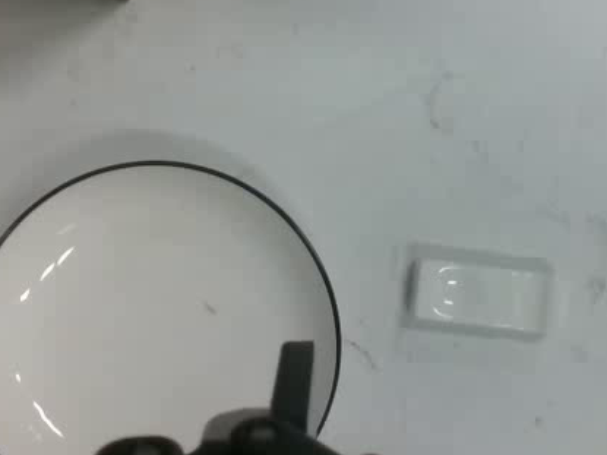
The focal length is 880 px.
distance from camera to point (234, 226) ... 45.7 centimeters.
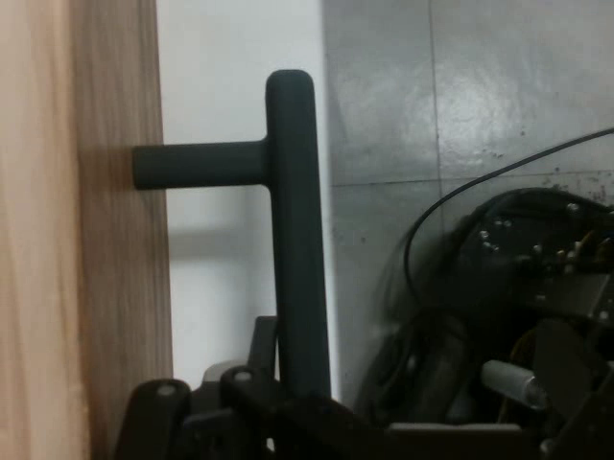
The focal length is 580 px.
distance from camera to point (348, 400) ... 91.3 centimeters.
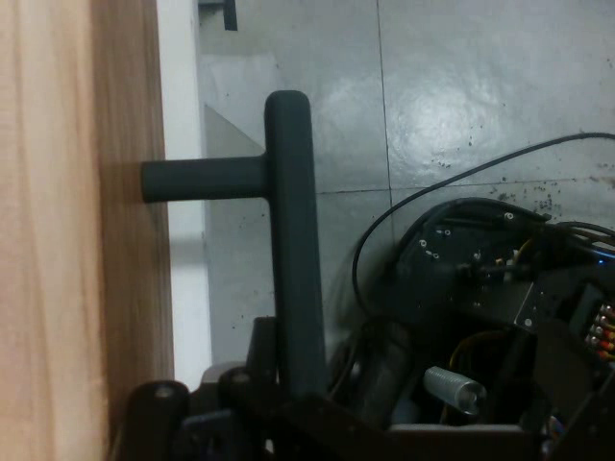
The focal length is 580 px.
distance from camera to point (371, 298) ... 80.6 centimeters.
